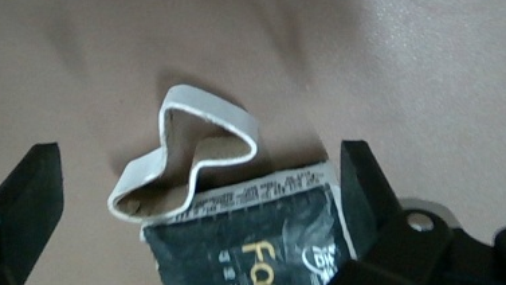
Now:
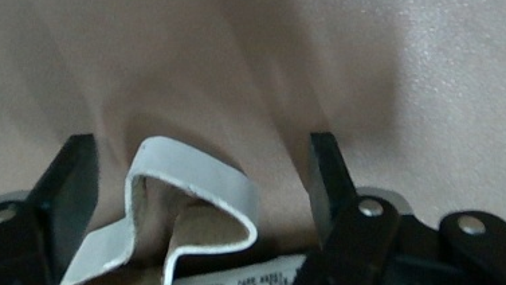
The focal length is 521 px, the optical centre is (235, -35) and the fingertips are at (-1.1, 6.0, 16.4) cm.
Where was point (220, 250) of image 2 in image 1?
[230, 162]
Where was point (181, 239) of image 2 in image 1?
[201, 157]
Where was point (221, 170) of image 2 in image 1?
[229, 108]
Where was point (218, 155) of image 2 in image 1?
[226, 97]
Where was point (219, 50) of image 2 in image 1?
[225, 17]
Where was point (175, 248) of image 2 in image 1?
[197, 162]
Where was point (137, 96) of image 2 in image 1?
[164, 54]
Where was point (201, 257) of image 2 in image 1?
[216, 169]
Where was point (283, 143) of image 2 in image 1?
[277, 87]
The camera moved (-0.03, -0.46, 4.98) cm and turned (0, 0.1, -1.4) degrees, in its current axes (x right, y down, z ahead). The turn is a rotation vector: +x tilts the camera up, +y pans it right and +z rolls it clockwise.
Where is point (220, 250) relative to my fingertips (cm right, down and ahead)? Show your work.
Same point in image 1: (230, 162)
Lens distortion: small
Corrected for the turn = (230, 162) rotated by (0, -0.1, 1.4) degrees = (224, 162)
Disparity in y = 162 - 250 = -88 px
Pixels from centre = 162 - (-35) = 197 px
Depth = (focal length * move down - pixels from centre * move ahead) / disparity = (521 * (-0.46) - 197 * 4.98) / (-88) = (-239.66 - 981.06) / (-88) = -1220.72 / (-88) = 13.9 cm
Right of the camera = (x - centre x) * depth / focal length = (220 - 235) * 13.9 / 521 = -0.4 cm
Down from the camera = (y - centre y) * depth / focal length = (250 - (-35)) * 13.9 / 521 = 7.6 cm
From the fingertips = (right, down, depth) - fingertips = (-0.4, 7.6, 13.9) - (-1.1, 6.0, 16.4) = (0.7, 1.6, -2.5) cm
Between the fingers? maybe
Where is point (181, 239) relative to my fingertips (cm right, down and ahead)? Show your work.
Same point in image 1: (201, 157)
Lens distortion: small
Corrected for the turn = (201, 157) rotated by (0, -0.1, 1.4) degrees = (195, 156)
Disparity in y = 156 - 239 = -83 px
Pixels from centre = 156 - (-35) = 191 px
Depth = (focal length * move down - pixels from centre * move ahead) / disparity = (521 * (-0.46) - 191 * 4.98) / (-83) = (-239.66 - 951.18) / (-83) = -1190.84 / (-83) = 14.3 cm
Right of the camera = (x - centre x) * depth / focal length = (181 - 235) * 14.3 / 521 = -1.5 cm
Down from the camera = (y - centre y) * depth / focal length = (239 - (-35)) * 14.3 / 521 = 7.5 cm
From the fingertips = (right, down, depth) - fingertips = (-1.5, 7.5, 14.3) - (-1.1, 6.0, 16.4) = (-0.4, 1.5, -2.1) cm
Between the fingers? maybe
